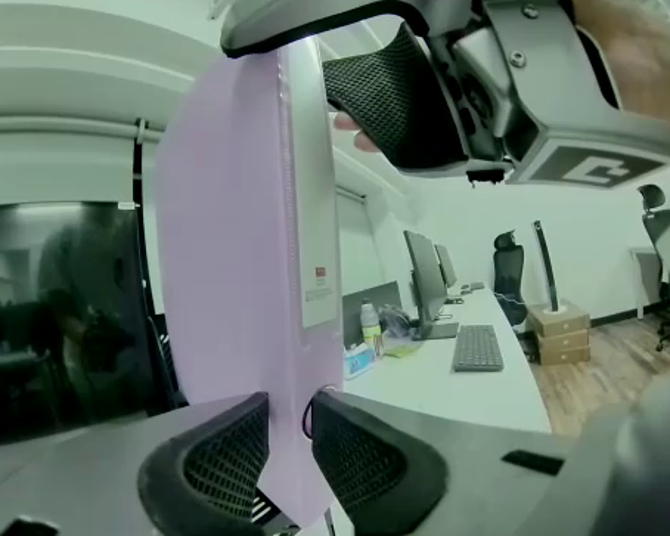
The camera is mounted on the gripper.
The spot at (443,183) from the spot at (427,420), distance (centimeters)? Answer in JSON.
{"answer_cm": 300.8}
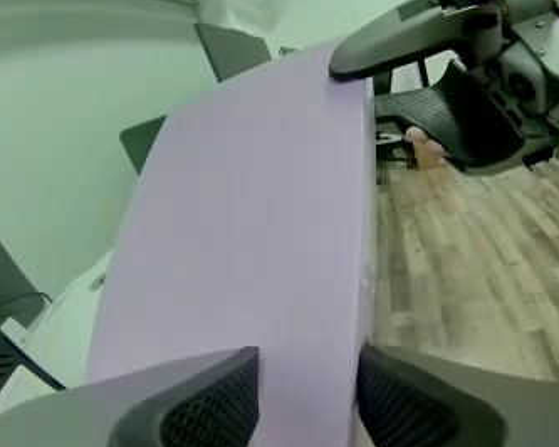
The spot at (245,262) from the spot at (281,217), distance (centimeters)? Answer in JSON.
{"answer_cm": 2.7}
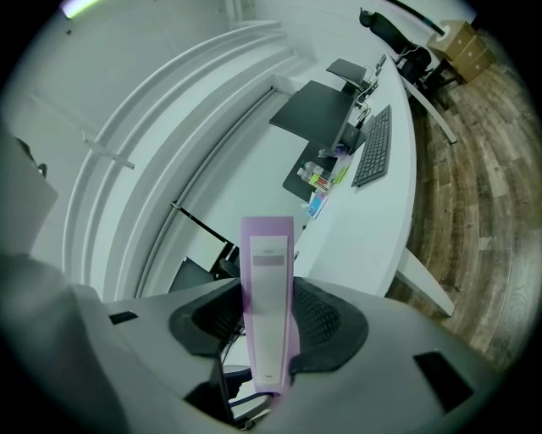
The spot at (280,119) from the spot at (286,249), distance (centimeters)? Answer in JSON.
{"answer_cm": 62.1}
